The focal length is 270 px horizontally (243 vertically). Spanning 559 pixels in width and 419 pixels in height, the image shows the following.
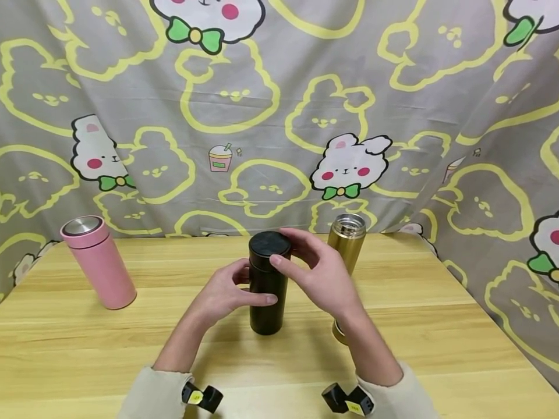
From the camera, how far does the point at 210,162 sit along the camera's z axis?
635 mm

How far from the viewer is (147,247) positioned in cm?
67.5

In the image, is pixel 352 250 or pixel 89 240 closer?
pixel 89 240

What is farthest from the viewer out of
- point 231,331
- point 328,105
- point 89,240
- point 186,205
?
point 186,205

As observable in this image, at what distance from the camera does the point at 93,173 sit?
1.959 feet

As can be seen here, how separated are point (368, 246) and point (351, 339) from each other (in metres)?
0.46

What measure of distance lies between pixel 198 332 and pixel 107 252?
22.8 cm

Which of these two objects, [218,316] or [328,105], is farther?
[328,105]

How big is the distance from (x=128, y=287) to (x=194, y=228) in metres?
0.24

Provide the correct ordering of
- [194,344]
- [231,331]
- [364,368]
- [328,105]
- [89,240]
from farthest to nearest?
[328,105]
[231,331]
[89,240]
[194,344]
[364,368]

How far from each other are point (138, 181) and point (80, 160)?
0.13m

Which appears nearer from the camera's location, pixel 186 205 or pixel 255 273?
pixel 255 273

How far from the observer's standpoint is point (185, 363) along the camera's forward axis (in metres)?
0.36

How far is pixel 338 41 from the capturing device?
531mm

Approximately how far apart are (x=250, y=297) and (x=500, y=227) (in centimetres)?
50.3

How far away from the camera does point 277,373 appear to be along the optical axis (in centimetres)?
45.1

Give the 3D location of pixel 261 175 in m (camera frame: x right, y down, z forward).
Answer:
(-0.046, -0.093, 0.671)

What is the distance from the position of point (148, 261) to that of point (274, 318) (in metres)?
0.35

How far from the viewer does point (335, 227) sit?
50.3 centimetres

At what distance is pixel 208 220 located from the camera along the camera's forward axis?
2.378ft

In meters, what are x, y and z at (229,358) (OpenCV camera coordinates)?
(-0.088, 0.289, 0.469)

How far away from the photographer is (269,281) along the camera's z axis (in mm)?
425

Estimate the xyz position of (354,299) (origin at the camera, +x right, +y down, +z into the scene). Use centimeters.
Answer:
(8.9, 12.0, 32.7)
